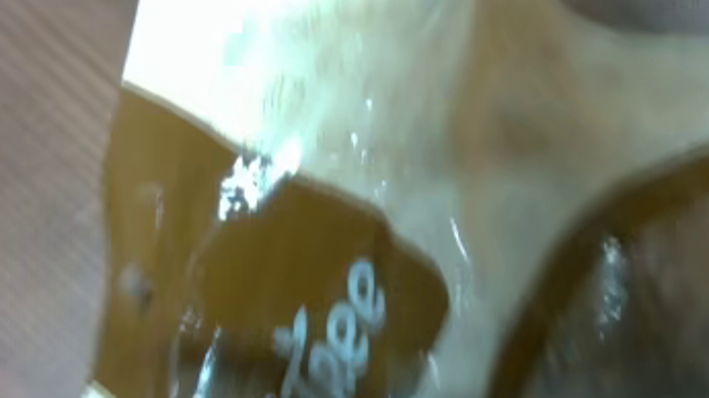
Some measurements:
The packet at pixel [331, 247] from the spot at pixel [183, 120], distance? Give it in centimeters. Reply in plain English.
Straight-line distance, the packet at pixel [331, 247] to the spot at pixel [183, 120]: 3.7 cm.
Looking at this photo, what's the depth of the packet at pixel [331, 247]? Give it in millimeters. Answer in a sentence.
In camera coordinates, the packet at pixel [331, 247] has a depth of 120 mm.
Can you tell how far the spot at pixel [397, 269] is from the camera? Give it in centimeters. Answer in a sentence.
The spot at pixel [397, 269] sits 11.7 cm from the camera.
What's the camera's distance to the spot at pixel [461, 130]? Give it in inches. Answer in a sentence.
Measured from the camera, the spot at pixel [461, 130] is 4.4 in away.
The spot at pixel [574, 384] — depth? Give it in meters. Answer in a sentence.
From the lens, the spot at pixel [574, 384] is about 0.113 m away.
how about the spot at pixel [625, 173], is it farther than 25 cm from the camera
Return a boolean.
False
